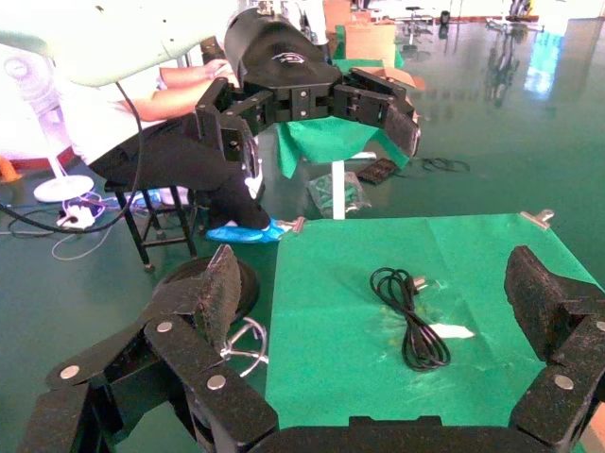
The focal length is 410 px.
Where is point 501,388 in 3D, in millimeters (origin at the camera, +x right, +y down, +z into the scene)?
(283, 231, 557)

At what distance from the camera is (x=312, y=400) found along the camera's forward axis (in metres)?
0.575

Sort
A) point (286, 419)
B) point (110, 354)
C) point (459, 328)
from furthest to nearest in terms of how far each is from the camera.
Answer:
point (459, 328) → point (286, 419) → point (110, 354)

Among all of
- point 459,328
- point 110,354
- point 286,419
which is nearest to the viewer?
point 110,354

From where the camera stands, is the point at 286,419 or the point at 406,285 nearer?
the point at 286,419

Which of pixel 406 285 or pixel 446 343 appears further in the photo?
pixel 406 285

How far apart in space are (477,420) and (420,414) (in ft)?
0.249

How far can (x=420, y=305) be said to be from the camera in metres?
0.714

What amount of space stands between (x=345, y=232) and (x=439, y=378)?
41.5 centimetres

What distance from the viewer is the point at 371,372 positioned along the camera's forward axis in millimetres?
606

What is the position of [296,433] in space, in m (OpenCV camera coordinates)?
(-0.001, 0.034, 0.067)

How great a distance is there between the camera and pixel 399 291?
75.3cm

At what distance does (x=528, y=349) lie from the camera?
1.995 ft

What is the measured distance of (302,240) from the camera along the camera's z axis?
0.915 meters

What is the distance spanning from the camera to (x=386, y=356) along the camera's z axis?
628 millimetres

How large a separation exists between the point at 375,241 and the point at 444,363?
1.125 feet

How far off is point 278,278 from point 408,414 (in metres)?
0.363

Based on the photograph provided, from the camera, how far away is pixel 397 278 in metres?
0.778

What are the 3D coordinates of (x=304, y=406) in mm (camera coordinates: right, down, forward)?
(4, 250, 569)

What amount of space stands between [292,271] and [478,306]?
0.357 m

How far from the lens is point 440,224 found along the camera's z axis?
927 mm

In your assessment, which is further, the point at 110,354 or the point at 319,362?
the point at 319,362

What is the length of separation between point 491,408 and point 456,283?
262 millimetres
